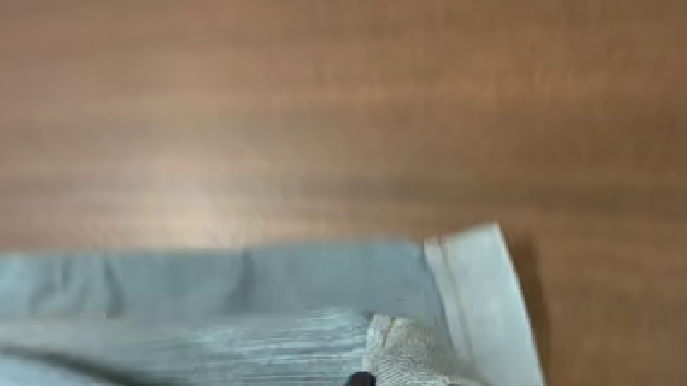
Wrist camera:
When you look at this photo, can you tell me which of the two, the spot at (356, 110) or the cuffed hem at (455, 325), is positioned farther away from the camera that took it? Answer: That's the spot at (356, 110).
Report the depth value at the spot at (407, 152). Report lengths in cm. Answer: That's 28.1 cm.
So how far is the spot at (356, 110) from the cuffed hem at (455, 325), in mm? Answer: The distance is about 126 mm.
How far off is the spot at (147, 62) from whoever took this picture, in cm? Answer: 36.9 cm or so.
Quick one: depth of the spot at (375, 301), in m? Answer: 0.262 m.
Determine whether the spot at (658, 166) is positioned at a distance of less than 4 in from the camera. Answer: No
